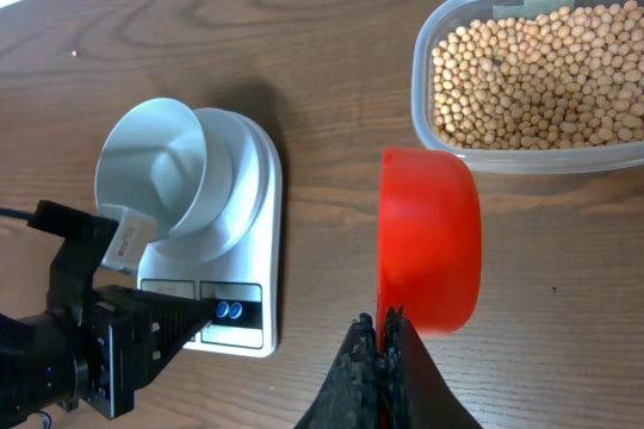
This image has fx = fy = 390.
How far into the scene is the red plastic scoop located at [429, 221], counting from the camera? 10.7 cm
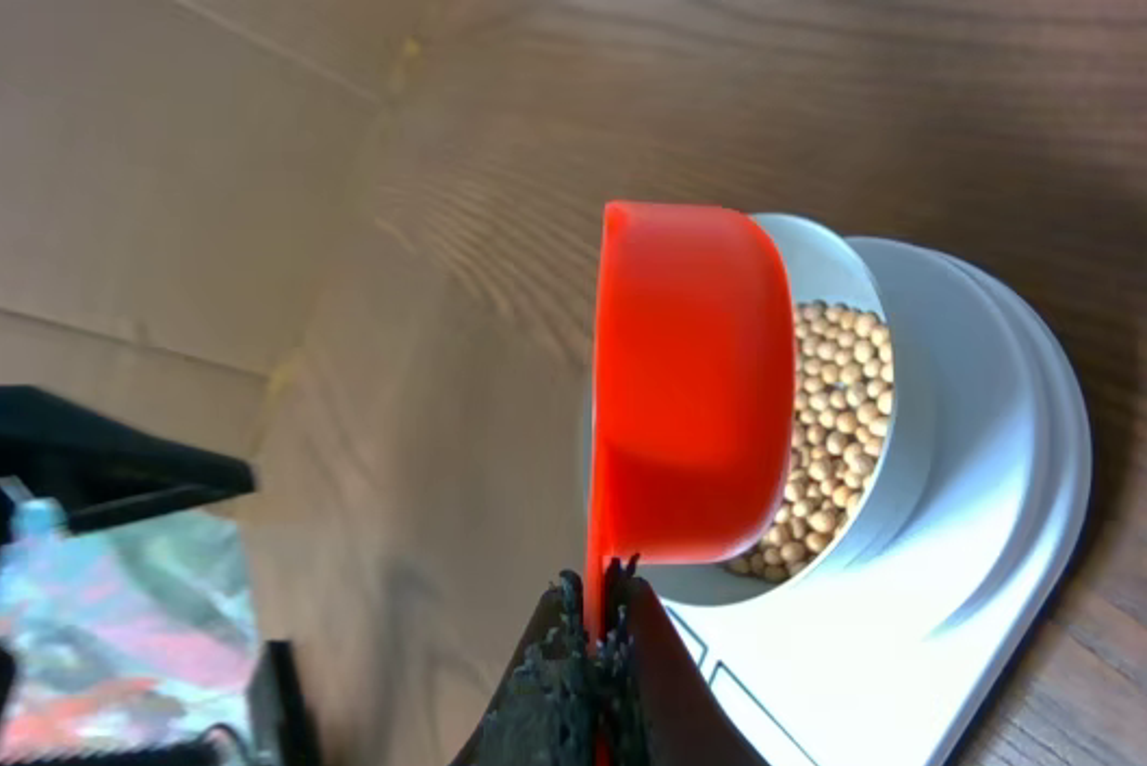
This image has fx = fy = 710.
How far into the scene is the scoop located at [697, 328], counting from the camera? 9.9 cm
